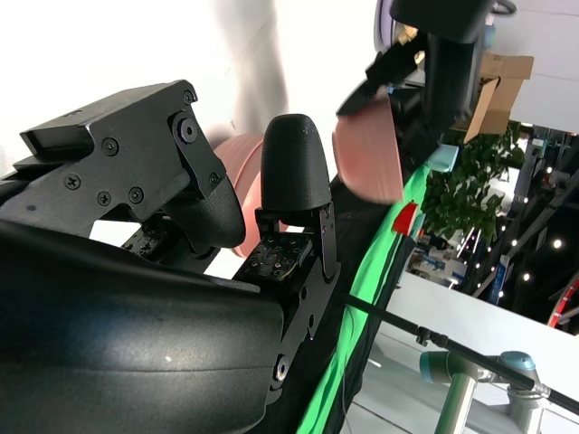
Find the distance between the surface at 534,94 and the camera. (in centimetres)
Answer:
202 cm
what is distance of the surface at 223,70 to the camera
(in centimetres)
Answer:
32 cm
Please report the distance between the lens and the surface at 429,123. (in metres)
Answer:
0.31 m
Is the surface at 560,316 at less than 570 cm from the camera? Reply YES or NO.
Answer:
YES
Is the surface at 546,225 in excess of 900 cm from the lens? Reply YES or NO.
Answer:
NO
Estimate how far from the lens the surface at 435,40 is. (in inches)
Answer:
11 in
